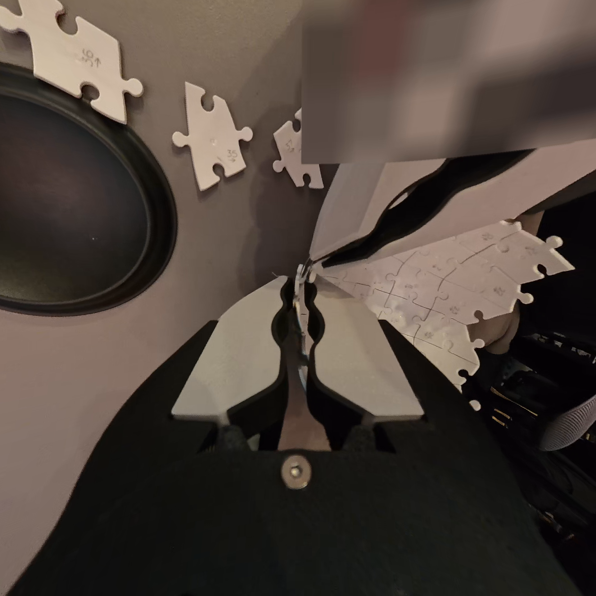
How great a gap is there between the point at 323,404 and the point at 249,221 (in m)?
0.103

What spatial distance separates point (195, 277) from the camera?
133 millimetres

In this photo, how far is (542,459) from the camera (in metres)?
0.967

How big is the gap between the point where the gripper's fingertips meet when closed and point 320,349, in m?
0.067

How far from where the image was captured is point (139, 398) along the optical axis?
67 mm

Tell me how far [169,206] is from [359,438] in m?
0.119

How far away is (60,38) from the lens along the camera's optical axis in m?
0.085

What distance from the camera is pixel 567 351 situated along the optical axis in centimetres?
39.2

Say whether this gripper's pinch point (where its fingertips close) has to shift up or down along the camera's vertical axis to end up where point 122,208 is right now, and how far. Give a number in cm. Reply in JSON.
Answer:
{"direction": "up", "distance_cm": 2.6}

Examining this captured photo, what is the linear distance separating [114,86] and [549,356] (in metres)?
0.602

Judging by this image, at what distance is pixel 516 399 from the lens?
1.176 metres

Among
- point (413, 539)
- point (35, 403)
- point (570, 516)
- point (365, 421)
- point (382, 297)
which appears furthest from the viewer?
point (570, 516)

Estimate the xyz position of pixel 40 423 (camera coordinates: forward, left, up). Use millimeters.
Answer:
(124, 128, -62)

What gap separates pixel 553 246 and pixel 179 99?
0.178 metres

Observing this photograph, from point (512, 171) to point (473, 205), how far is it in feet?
0.036

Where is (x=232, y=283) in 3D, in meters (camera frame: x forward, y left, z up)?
(0.143, 0.037, 0.008)

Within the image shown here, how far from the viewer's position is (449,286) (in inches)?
6.36

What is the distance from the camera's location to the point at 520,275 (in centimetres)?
13.4

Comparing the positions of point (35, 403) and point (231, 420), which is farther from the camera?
point (35, 403)

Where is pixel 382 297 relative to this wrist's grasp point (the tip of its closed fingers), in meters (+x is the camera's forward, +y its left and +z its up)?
(0.036, -0.060, -0.010)

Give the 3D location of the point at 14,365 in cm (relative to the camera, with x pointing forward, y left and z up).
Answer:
(11.2, 12.7, -3.0)

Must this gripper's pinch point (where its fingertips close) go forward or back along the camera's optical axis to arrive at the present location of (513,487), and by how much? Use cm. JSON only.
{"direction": "back", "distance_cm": 9.3}

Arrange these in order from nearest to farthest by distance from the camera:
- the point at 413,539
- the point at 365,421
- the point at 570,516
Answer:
the point at 413,539 < the point at 365,421 < the point at 570,516

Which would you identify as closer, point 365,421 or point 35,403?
point 365,421

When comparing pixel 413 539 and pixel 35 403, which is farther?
pixel 35 403

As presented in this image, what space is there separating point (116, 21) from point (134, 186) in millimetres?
56

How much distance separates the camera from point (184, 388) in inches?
2.73
